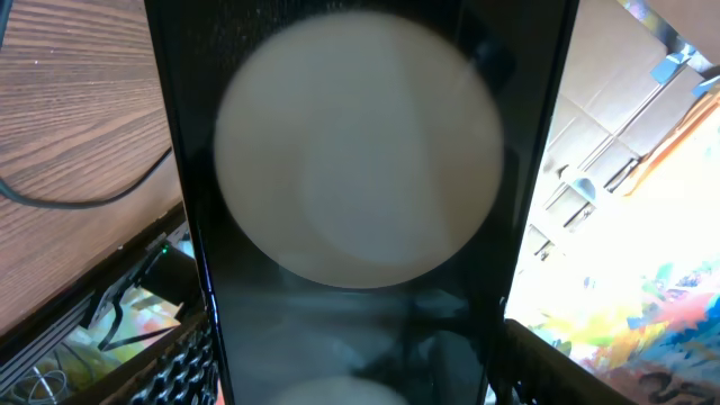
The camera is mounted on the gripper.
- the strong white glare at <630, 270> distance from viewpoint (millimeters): 1101
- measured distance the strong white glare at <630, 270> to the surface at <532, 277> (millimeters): 290
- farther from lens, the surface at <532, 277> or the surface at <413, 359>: surface at <532, 277>
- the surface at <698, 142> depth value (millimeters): 931
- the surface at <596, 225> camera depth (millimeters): 1043
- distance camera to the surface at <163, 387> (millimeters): 67
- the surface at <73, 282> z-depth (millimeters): 359
